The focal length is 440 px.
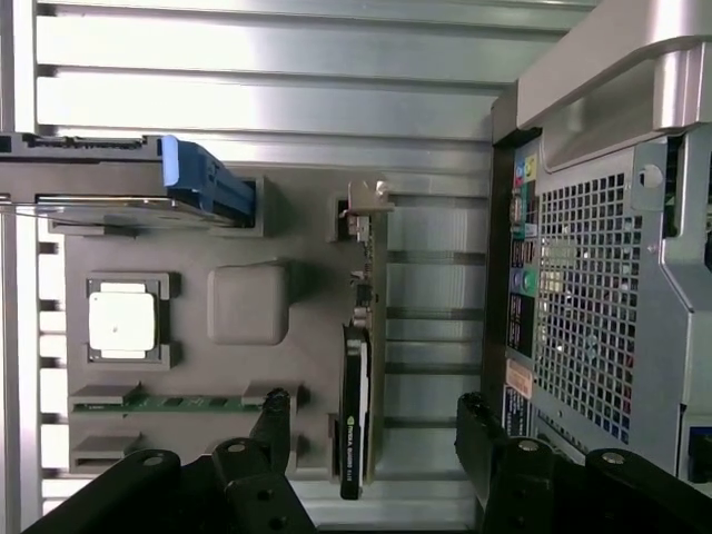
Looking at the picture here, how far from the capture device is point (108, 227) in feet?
0.866

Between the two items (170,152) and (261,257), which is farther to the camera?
(261,257)

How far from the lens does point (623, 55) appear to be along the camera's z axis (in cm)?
15.9

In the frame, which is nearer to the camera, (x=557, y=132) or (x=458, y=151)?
(x=557, y=132)

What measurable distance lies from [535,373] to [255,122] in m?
0.243

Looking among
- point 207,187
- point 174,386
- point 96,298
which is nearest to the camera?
point 207,187

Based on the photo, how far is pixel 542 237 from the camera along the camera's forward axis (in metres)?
0.253

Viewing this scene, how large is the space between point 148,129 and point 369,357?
218 millimetres

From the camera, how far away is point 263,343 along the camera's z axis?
0.538 feet

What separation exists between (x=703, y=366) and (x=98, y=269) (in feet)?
1.074

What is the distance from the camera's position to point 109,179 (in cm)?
14.7

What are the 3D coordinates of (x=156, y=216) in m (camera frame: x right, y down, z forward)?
(-0.090, -0.025, 0.197)

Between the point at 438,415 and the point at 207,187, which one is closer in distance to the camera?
the point at 207,187

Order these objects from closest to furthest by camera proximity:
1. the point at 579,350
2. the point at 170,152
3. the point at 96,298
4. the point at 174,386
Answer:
the point at 170,152, the point at 579,350, the point at 96,298, the point at 174,386

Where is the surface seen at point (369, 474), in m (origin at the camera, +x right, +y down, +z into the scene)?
(0.009, 0.117, 0.253)

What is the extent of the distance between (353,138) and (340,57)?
5.6cm

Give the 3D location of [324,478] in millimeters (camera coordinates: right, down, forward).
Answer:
(-22, 149, 315)

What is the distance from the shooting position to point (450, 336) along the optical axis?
31.4 cm

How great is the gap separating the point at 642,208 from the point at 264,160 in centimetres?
22.8

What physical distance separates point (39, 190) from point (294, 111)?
18.7 centimetres

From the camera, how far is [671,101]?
0.150m

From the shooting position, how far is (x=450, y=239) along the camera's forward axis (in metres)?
0.310

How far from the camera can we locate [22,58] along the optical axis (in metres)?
0.294
